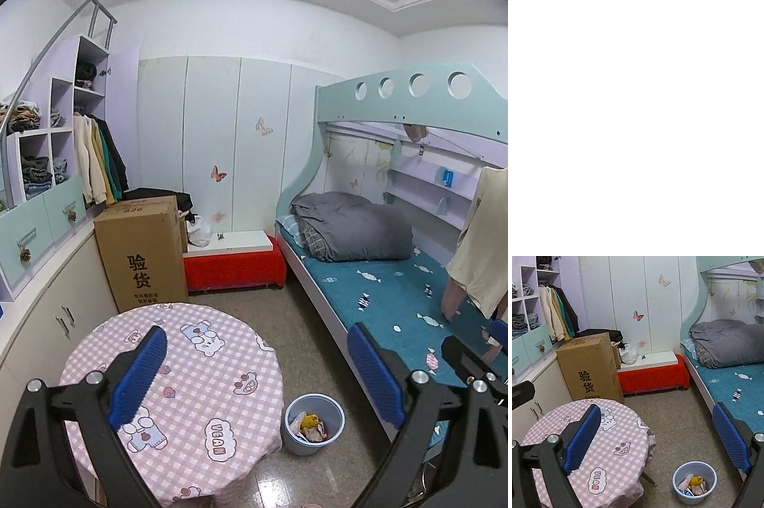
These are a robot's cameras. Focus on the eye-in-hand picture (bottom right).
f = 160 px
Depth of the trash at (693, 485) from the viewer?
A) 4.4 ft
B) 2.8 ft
B) 2.8 ft

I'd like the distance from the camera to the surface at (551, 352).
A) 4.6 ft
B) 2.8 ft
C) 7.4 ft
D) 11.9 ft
A) 4.6 ft

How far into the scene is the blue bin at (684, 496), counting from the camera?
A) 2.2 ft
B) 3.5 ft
A) 2.2 ft

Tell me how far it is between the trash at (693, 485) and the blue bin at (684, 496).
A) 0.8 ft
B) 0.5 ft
A) 0.8 ft

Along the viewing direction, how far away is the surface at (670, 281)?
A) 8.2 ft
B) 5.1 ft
B) 5.1 ft

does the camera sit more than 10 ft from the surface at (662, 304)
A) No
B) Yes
A) No

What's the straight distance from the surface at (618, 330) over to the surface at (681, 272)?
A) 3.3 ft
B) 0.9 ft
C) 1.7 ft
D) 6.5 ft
A) 3.3 ft

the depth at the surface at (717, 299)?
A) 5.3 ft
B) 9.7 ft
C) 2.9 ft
A) 5.3 ft

